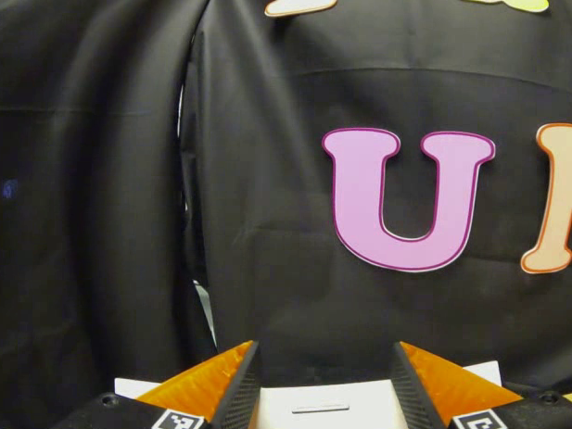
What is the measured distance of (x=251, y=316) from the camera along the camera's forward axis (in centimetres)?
61.1

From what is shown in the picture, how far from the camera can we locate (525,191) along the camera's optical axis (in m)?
0.389

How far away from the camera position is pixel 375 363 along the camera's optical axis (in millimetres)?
580

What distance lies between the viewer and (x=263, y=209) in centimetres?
57.7

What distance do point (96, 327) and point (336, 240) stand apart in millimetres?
508

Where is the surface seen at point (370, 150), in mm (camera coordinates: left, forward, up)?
(-153, 518, 135)

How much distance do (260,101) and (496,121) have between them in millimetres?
453

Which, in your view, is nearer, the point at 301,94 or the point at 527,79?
the point at 527,79

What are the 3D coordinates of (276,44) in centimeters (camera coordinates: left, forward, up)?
(3.4, 54.2, 41.5)

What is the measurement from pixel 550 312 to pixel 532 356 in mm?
137

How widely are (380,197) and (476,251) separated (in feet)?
0.709

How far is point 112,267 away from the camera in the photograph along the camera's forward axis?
466mm

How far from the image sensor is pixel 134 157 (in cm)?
49.0

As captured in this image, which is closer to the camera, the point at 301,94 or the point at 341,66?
the point at 341,66

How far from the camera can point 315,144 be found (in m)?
0.564

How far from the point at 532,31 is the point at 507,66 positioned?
125 millimetres

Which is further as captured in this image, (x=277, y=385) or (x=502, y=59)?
(x=277, y=385)

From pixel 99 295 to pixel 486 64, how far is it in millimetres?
832

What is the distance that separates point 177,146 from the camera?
563mm

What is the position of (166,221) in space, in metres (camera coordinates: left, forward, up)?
(0.236, 0.549, -0.016)

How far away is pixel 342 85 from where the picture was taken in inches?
20.04
